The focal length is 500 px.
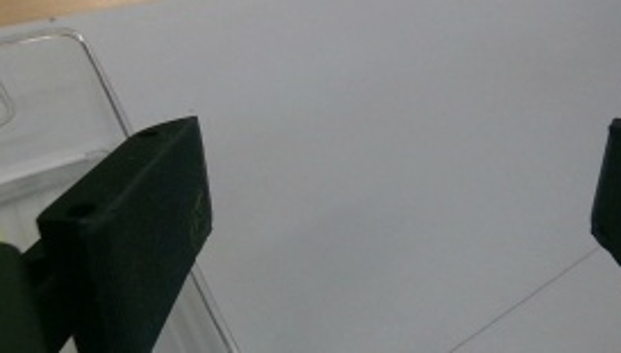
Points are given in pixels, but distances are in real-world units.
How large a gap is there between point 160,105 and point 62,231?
240 mm

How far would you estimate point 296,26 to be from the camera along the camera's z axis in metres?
0.36

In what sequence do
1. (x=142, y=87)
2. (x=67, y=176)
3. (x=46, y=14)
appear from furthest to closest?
1. (x=46, y=14)
2. (x=142, y=87)
3. (x=67, y=176)

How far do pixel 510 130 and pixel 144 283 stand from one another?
288 millimetres

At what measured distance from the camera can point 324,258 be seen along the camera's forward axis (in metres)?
0.25

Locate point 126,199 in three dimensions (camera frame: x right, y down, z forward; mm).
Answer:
(-26, 3, 74)

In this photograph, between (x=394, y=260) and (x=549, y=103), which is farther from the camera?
(x=549, y=103)

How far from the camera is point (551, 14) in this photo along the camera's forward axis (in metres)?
0.41

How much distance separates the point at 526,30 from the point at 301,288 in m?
0.29

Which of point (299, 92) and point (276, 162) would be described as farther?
point (299, 92)

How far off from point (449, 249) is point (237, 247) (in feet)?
0.36

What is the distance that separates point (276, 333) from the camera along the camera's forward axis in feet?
0.72

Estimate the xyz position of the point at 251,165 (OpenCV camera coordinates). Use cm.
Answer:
(-3.1, -0.6, 27.8)

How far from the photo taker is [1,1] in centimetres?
37.6

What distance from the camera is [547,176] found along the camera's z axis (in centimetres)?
29.4

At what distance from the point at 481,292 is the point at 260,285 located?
0.11m

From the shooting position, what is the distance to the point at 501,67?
0.35 meters

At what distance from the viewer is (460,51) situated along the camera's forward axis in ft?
1.18

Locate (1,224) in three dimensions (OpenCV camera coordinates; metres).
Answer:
(-0.139, 0.022, 0.242)

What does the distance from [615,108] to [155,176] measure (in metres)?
0.36

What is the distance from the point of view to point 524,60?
363 mm

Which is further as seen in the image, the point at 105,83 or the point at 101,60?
the point at 101,60

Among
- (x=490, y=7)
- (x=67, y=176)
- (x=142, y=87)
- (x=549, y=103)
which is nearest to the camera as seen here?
(x=67, y=176)
